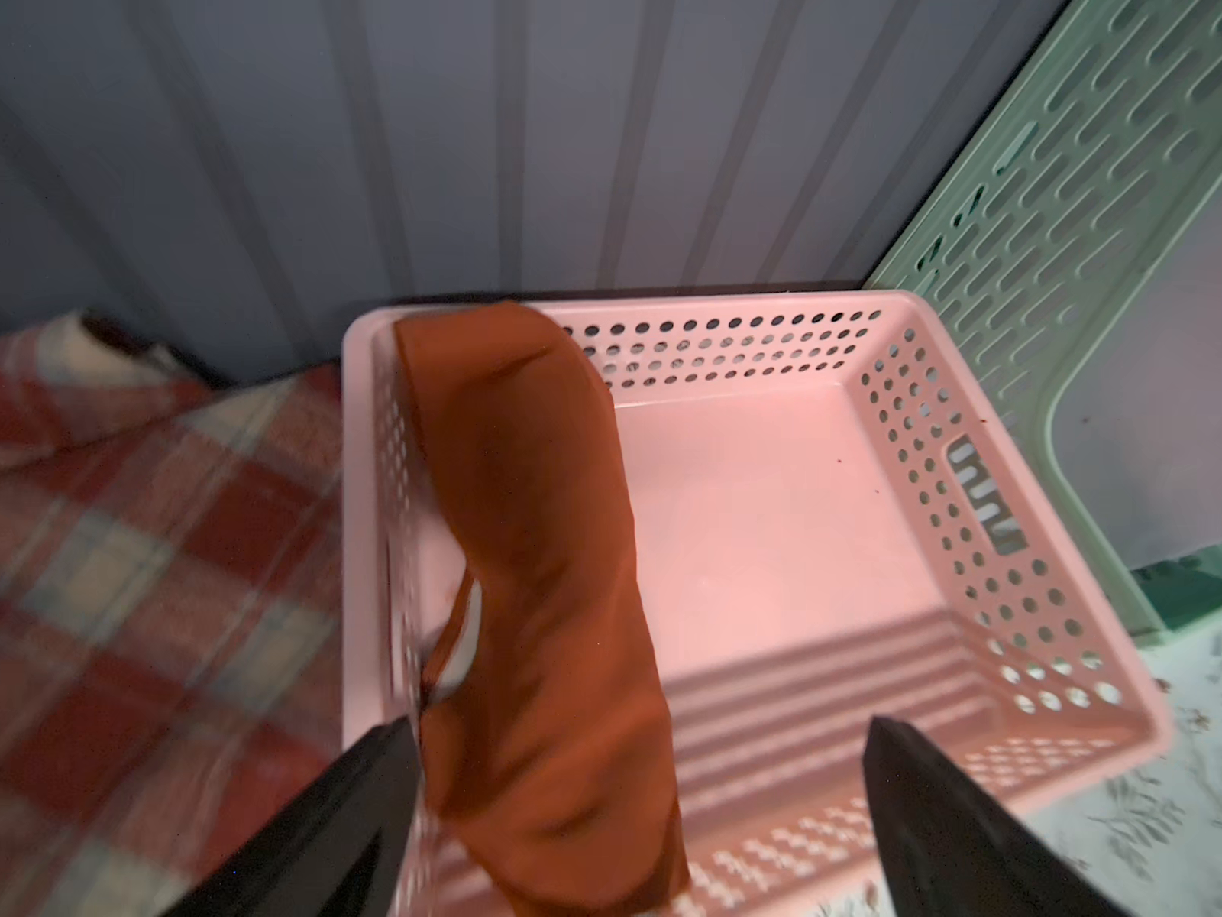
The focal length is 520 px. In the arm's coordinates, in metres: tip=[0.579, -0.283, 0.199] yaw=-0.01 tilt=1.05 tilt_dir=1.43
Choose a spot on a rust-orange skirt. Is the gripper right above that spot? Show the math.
Rust-orange skirt: pixel (535, 556)
Where the gripper would land: (571, 775)
Offset right in the picture ≈ -0.019 m
Offset up in the picture ≈ 0.075 m
Picture right, in the arm's axes = (cos(yaw), sin(yaw)) = (cos(-0.01), sin(-0.01)) = (1.000, -0.010)
Picture up, in the arm's axes = (-sin(yaw), cos(yaw)) = (0.010, 1.000)
Move = offset right · picture right + offset up · picture up = -0.019 · (1.000, -0.010) + 0.075 · (0.010, 1.000) = (-0.018, 0.075) m
Target = tip + move = (0.579, -0.283) + (-0.018, 0.075) = (0.561, -0.208) m
Distance to move = √((-0.018)² + 0.075²) = 0.077 m
Lined up (within 0.02 m)? 0.077 ≥ 0.02, so no
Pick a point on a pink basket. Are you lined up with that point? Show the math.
Pink basket: pixel (1013, 604)
Where the gripper would land: (571, 775)
Offset right in the picture ≈ 0.240 m
Offset up in the picture ≈ 0.077 m
Picture right, in the arm's axes = (cos(yaw), sin(yaw)) = (cos(-0.01), sin(-0.01)) = (1.000, -0.010)
Picture up, in the arm's axes = (-sin(yaw), cos(yaw)) = (0.010, 1.000)
Move = offset right · picture right + offset up · picture up = 0.240 · (1.000, -0.010) + 0.077 · (0.010, 1.000) = (0.241, 0.075) m
Target = tip + move = (0.579, -0.283) + (0.241, 0.075) = (0.820, -0.208) m
Distance to move = √(0.241² + 0.075²) = 0.252 m
Lined up (within 0.02 m)? 0.252 ≥ 0.02, so no
